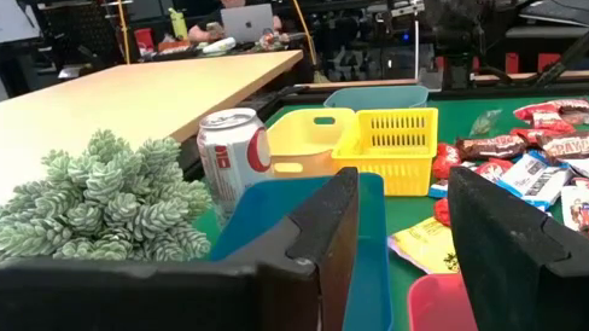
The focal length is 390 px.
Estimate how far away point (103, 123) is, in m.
0.761
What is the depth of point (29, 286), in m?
0.037
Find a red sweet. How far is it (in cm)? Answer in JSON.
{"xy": [438, 212], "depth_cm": 38.3}
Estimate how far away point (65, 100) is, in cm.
101.3
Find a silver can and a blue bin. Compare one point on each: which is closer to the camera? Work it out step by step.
Silver can: pixel (234, 150), depth ≈ 35.8 cm
Blue bin: pixel (377, 97), depth ≈ 67.0 cm
Comparison: 35.8 < 67.0
Closer to the camera: silver can
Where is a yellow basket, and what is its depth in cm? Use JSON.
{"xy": [388, 145], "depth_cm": 56.0}
